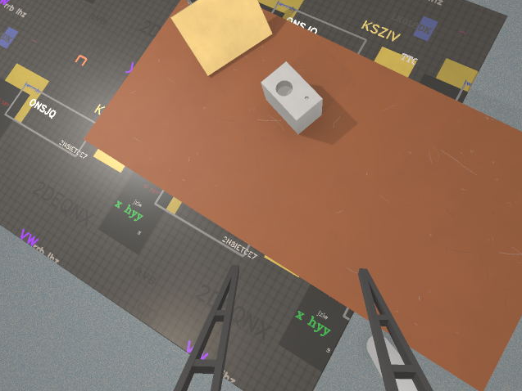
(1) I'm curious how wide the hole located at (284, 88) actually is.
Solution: approximately 0.021 metres
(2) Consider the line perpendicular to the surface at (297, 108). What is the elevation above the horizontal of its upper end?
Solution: approximately 90°
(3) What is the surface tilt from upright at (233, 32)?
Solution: approximately 39°
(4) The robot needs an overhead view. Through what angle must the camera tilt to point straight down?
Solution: approximately 13°
